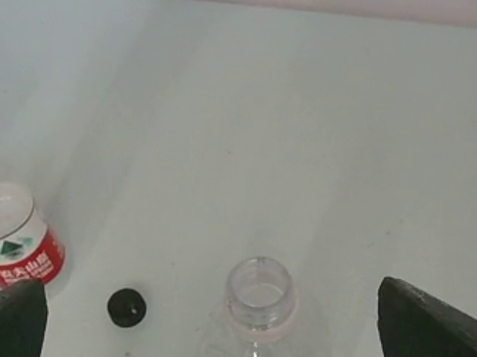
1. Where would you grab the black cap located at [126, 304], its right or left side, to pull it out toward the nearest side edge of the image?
left
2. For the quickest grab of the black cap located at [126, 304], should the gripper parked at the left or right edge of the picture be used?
left
